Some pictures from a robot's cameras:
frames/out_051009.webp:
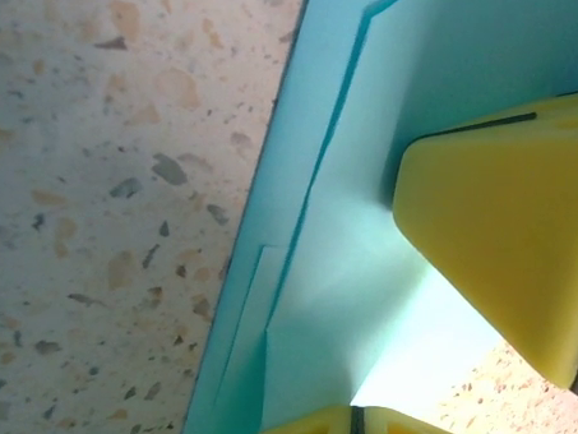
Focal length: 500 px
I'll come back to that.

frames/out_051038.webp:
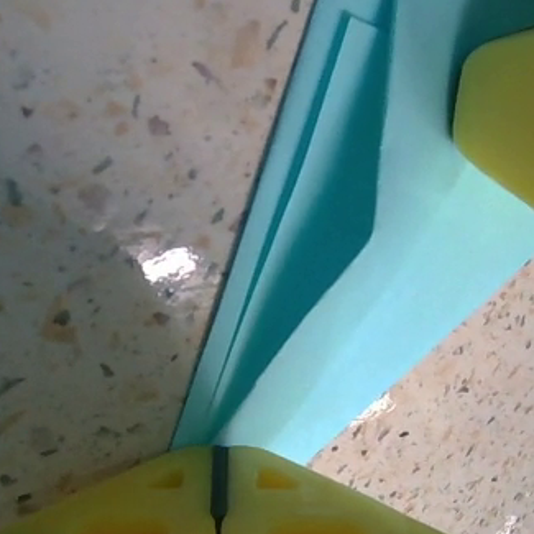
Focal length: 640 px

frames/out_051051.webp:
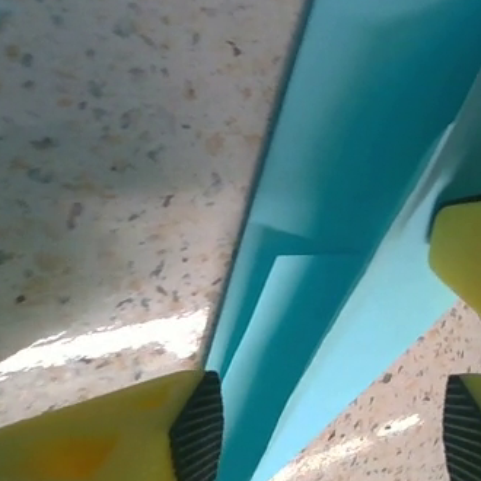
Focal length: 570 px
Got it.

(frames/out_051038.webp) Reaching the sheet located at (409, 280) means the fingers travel 0.030 meters to the right, 0.021 meters up and 0.023 meters forward.
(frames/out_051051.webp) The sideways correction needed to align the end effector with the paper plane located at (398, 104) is 0.016 meters to the right.
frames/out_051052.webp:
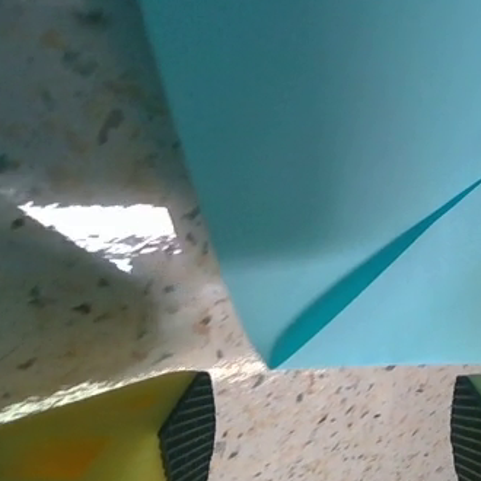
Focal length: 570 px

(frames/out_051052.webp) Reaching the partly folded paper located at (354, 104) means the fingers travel 0.003 meters to the right, 0.041 meters up and 0.027 meters forward.
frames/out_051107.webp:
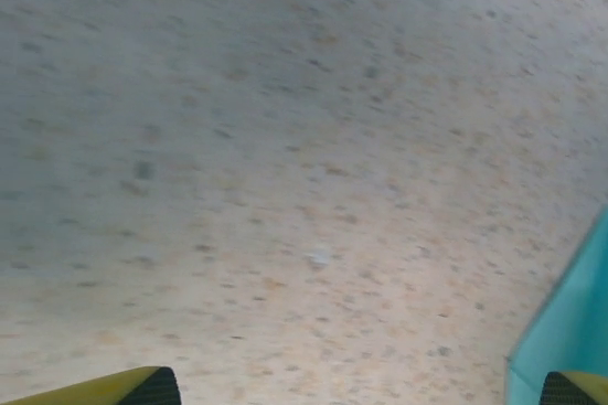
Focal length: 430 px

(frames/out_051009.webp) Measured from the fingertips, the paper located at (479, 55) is 0.072 meters away.
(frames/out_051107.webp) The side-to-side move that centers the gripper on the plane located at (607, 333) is 0.124 meters to the right.
